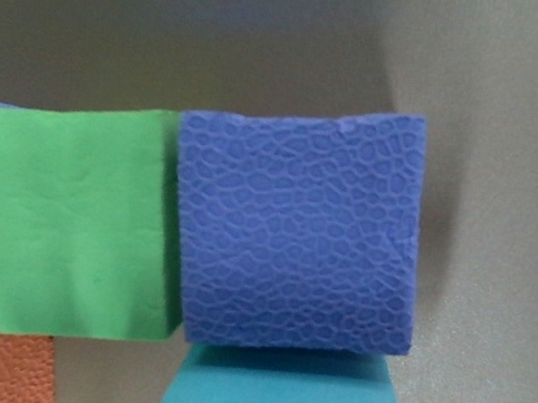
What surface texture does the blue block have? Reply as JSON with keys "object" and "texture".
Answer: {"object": "blue block", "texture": "pebbled, cell-like pattern"}
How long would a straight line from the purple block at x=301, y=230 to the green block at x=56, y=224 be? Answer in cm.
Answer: About 6.1 centimeters.
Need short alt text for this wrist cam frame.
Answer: Colored foam-like blocks on a grey surface
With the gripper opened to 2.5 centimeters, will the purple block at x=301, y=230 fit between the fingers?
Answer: No.
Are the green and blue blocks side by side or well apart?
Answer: Side by side
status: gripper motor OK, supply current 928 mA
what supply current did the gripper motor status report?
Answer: The status reported a supply current of 928 mA.
